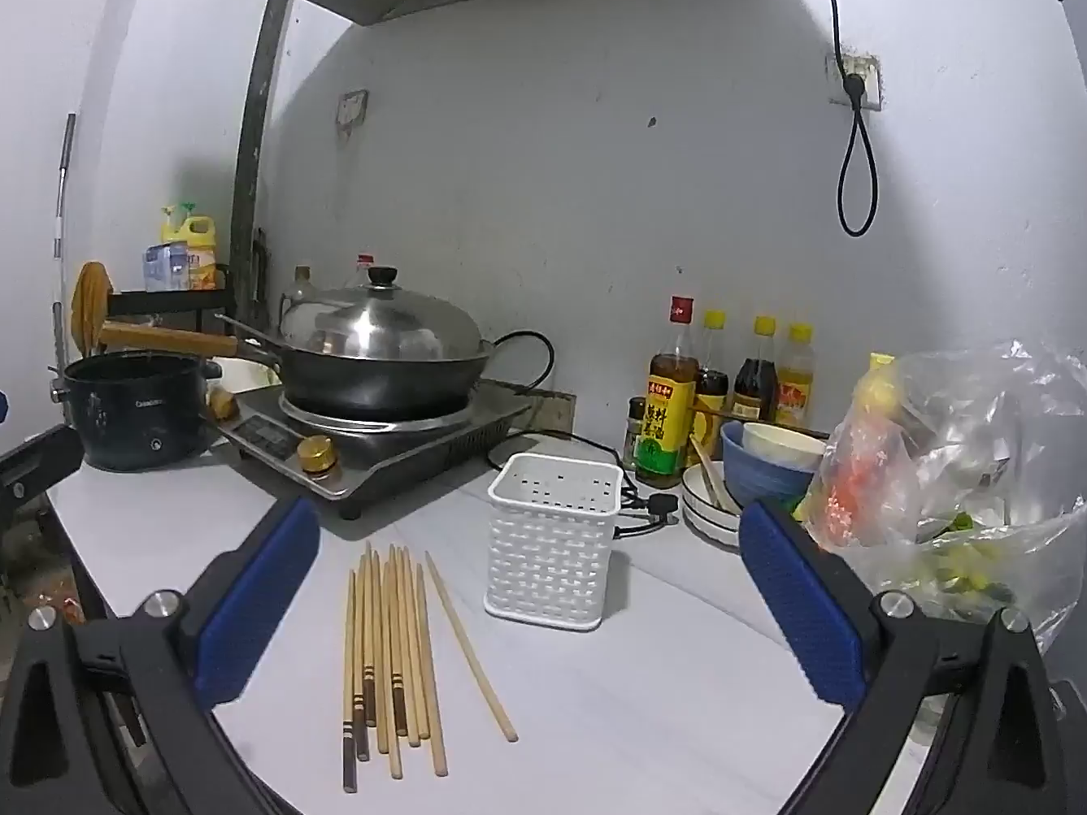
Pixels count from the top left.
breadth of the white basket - 9.1 cm
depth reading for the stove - 50.2 cm
